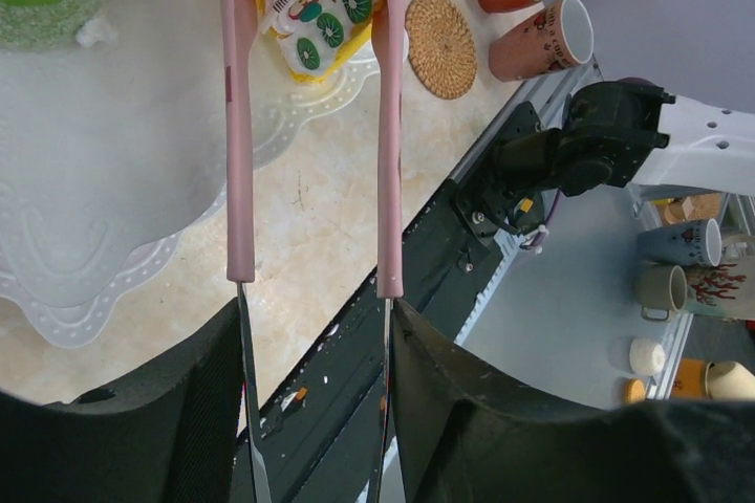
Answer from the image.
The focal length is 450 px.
[request] Was the camera aimed too far left to have the stand at column 23, row 158 centred?
[reply] no
[request] Say the stand at column 23, row 158 is blown leftward. Does it drift toward the middle or the edge of the image?
[reply] the edge
